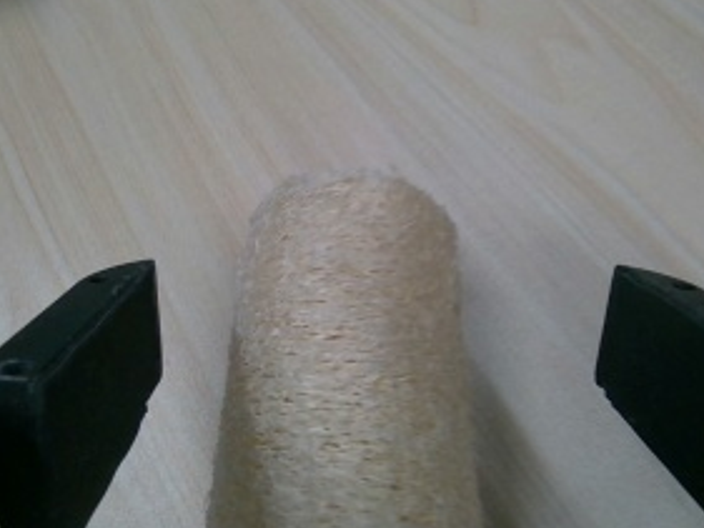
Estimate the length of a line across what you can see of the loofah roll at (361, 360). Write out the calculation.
Real span ≈ 4.3 cm
Endpoints: (231, 360), (464, 360)
Apparent span = 464 - 231 = 233 px
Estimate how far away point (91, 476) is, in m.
0.07
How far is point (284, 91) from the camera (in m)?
0.18
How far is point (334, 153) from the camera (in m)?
0.16
